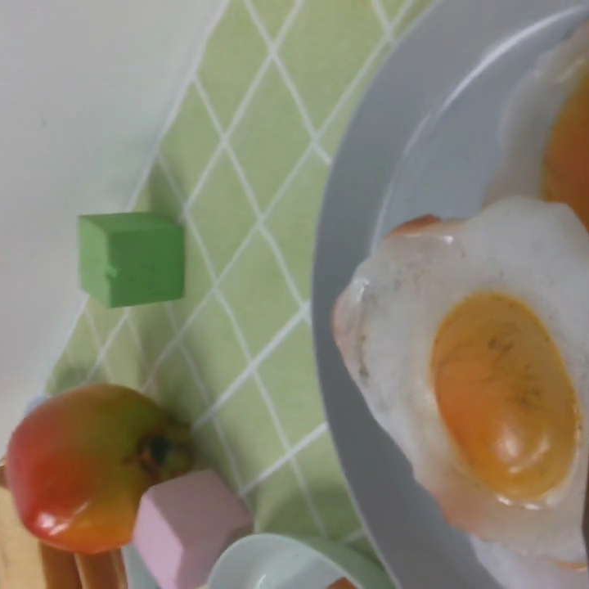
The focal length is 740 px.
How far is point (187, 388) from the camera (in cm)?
35.7
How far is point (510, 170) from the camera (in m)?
0.182
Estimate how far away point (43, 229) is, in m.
0.372
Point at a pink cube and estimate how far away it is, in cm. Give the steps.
Position in the image: (192, 516)
Endpoints: (142, 558), (238, 497)
Size in pixels = √((238 − 142)² + (558 − 497)²) = 114 px
Actual size ≈ 4.9 cm
Depth = focal length × actual size ÷ size in pixels = 740 × 4.9 ÷ 114 = 31.8 cm
